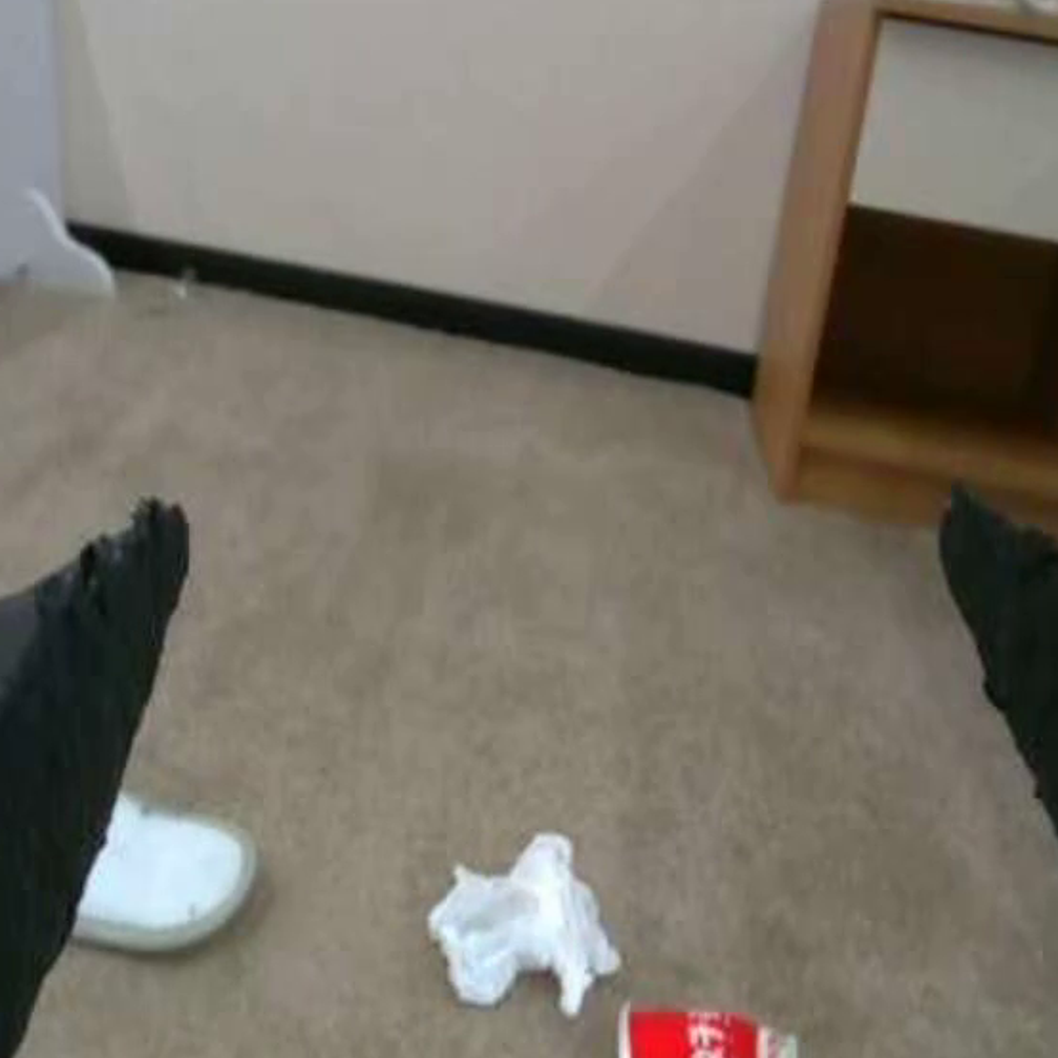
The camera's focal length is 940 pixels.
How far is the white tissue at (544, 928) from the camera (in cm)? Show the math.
Actual size ≈ 9.7 cm
Opposite edges: (450, 968), (596, 907)
Size in pixels = √((596 - 450)² + (968 - 907)²) = 158 px
Depth = focal length · actual size / size in pixels = 940 · 9.7 / 158 = 57.7 cm
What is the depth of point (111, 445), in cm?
104.1
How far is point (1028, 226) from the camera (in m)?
1.02
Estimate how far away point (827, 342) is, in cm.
137.5
